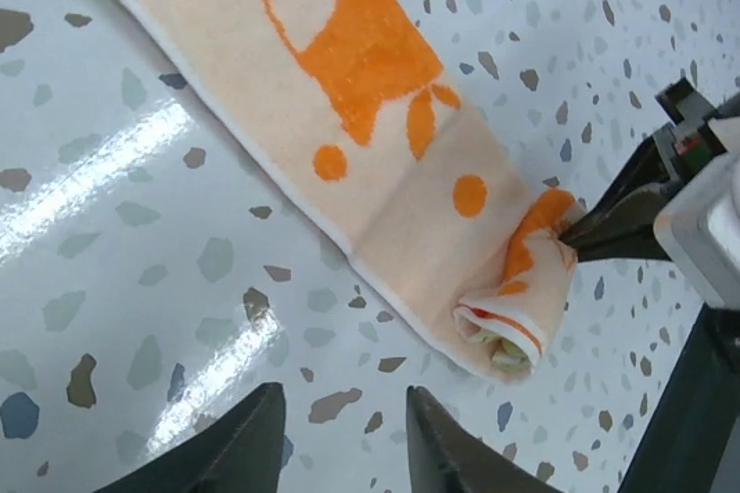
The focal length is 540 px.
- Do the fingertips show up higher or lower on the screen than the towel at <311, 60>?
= lower
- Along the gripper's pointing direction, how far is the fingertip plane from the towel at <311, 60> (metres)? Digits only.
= 0.175
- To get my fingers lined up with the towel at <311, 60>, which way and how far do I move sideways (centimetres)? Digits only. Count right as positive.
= -2.0
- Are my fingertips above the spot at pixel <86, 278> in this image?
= no
